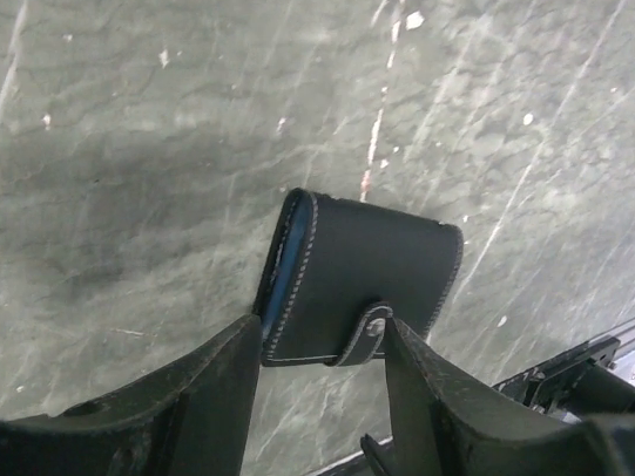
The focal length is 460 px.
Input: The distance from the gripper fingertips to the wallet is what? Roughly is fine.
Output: It's 2 inches.
